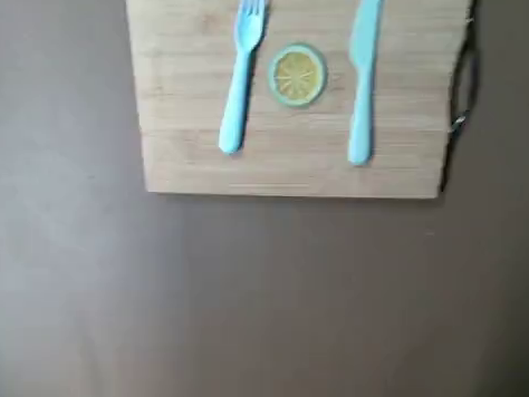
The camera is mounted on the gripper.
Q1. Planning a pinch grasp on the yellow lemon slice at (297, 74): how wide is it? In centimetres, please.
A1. Approx. 5.9 cm.

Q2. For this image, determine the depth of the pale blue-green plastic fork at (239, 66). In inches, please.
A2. Approx. 17.5 in.

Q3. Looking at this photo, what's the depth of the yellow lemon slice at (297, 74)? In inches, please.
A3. Approx. 17.5 in.

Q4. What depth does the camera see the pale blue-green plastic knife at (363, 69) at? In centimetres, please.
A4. Approx. 43.7 cm.

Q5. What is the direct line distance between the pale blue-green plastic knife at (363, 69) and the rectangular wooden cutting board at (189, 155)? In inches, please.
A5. Approx. 8.1 in.

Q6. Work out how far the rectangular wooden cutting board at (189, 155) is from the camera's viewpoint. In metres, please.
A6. Approx. 0.490 m.

